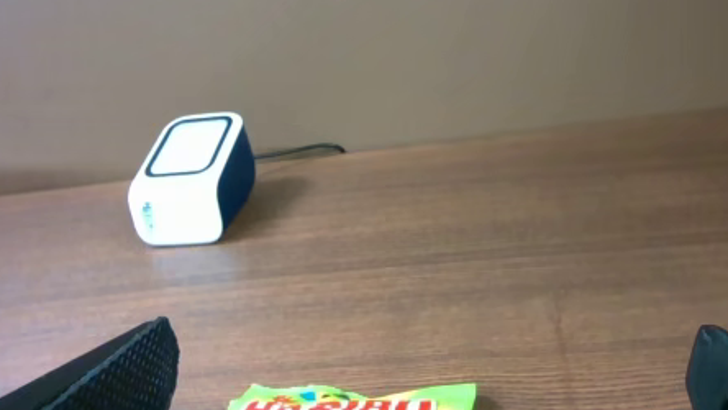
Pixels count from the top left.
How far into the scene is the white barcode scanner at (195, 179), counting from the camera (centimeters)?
About 48.2 cm.

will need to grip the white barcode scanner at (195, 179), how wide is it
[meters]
About 0.112 m.

